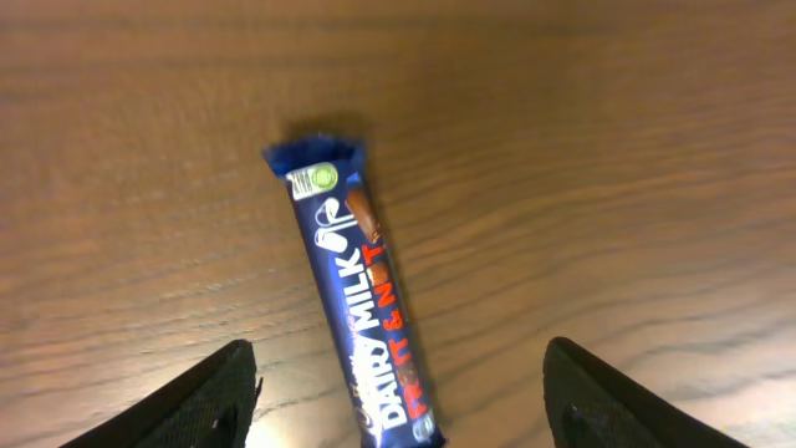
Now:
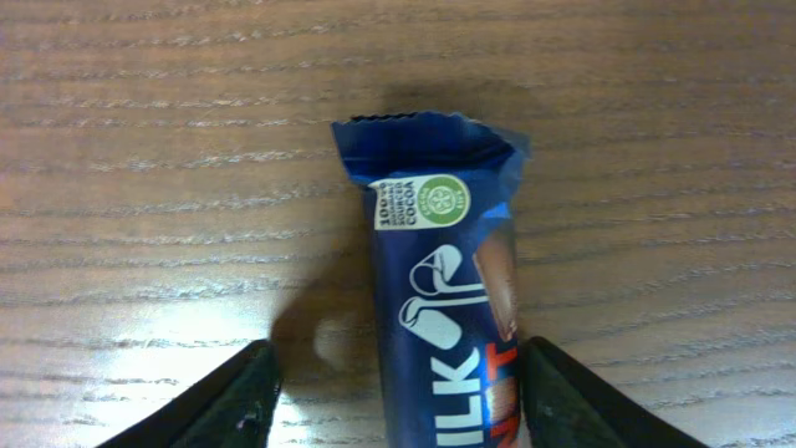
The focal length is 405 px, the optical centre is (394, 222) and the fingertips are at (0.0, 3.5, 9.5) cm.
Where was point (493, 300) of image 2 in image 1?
[360, 222]
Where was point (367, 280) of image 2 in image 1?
[300, 234]
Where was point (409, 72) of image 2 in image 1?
[299, 115]
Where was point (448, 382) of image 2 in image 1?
[346, 269]
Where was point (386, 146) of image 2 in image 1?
[291, 157]
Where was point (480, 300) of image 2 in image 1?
[353, 223]
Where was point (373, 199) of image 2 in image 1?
[290, 185]
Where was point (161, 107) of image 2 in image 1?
[163, 160]
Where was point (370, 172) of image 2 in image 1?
[284, 171]
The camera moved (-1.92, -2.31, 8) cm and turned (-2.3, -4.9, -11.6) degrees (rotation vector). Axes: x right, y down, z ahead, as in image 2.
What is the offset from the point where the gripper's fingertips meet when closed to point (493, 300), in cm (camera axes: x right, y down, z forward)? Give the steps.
Match in image 1: (360, 222)
Lens distortion: small
Corrected for the turn = (360, 222) rotated by (2.3, 4.9, 11.6) degrees = (397, 203)
Shift in y = 203 - 300 = -97 px
Pixels from centre = 203 - 222 = -19 px
Depth = (focal length · move down - pixels from centre · move ahead) / shift = (405 · (-2.31) - (-19) · 8) / (-97) = (-935.55 - (-152)) / (-97) = -783.55 / (-97) = 8.1 cm
Right of the camera = (x - centre x) · depth / focal length = (493 - 394) · 8.1 / 405 = 2.0 cm
Down from the camera = (y - centre y) · depth / focal length = (300 - 222) · 8.1 / 405 = 1.6 cm
From the fingertips = (right, down, depth) - fingertips = (2.0, 1.6, 8.1) - (0.0, 3.5, 9.5) = (2.0, -1.9, -1.4) cm
If I closed now, would that point be between the fingertips? no
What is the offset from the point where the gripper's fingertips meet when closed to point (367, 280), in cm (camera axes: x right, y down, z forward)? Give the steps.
Match in image 1: (300, 234)
Lens distortion: small
Corrected for the turn = (300, 234) rotated by (2.3, 4.9, 11.6) degrees = (337, 202)
Shift in y = 202 - 280 = -78 px
Pixels from centre = 202 - 222 = -20 px
Depth = (focal length · move down - pixels from centre · move ahead) / shift = (405 · (-2.31) - (-20) · 8) / (-78) = (-935.55 - (-160)) / (-78) = -775.55 / (-78) = 9.9 cm
Right of the camera = (x - centre x) · depth / focal length = (367 - 394) · 9.9 / 405 = -0.7 cm
Down from the camera = (y - centre y) · depth / focal length = (280 - 222) · 9.9 / 405 = 1.4 cm
From the fingertips = (right, down, depth) - fingertips = (-0.7, 1.4, 9.9) - (0.0, 3.5, 9.5) = (-0.7, -2.1, 0.4) cm
If I closed now, would that point be between the fingertips? maybe
